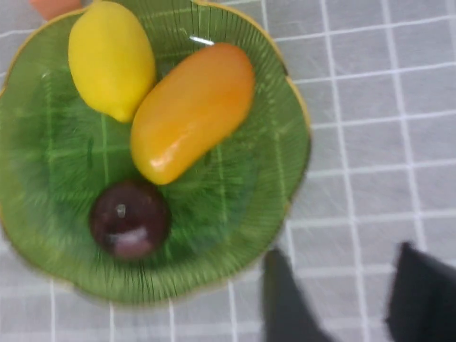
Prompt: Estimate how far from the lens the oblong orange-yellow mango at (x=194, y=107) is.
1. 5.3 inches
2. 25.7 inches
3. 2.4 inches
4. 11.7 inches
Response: 4

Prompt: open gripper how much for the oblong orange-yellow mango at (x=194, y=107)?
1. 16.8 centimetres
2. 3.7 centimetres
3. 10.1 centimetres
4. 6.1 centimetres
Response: 4

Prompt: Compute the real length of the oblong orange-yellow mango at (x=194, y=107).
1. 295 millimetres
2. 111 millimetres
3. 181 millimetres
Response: 2

